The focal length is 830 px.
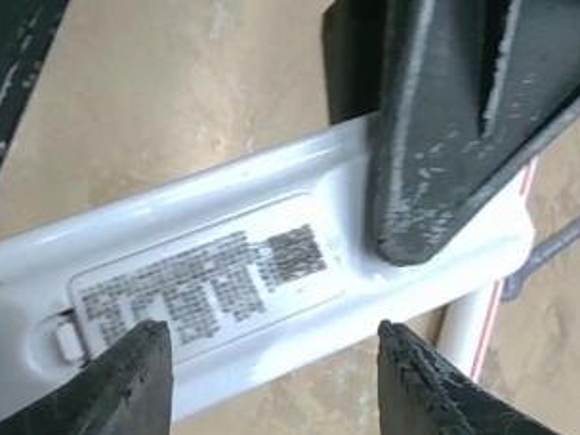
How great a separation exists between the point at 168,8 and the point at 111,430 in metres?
0.321

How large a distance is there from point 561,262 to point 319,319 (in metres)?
0.384

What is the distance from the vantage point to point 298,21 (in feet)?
1.412

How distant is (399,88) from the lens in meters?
0.178

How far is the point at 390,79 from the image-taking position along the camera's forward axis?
182 mm

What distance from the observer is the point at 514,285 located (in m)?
0.492

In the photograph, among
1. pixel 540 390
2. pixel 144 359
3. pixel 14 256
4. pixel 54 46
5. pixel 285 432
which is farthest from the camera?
pixel 540 390

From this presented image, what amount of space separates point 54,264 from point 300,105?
268 mm

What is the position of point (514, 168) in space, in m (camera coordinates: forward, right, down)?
(0.185, 0.050, -0.011)

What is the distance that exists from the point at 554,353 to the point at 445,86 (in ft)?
1.215

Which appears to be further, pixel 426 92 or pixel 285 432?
pixel 285 432

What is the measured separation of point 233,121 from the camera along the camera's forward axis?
40.0 cm

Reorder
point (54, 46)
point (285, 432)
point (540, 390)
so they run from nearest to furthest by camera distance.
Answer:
point (54, 46) → point (285, 432) → point (540, 390)

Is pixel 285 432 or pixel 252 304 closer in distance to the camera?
pixel 252 304

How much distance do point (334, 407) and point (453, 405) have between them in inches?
12.63

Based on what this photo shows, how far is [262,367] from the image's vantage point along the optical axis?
6.92 inches

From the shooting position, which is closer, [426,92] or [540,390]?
[426,92]

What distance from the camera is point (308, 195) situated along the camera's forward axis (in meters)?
0.183

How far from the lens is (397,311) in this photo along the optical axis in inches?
7.42

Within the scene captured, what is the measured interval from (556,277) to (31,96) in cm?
33.9

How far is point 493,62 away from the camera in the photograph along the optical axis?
18.3 centimetres

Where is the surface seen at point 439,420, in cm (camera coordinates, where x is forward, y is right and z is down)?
(9.4, 1.7, 2.3)

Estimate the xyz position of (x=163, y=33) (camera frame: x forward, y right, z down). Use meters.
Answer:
(0.384, -0.059, -0.086)
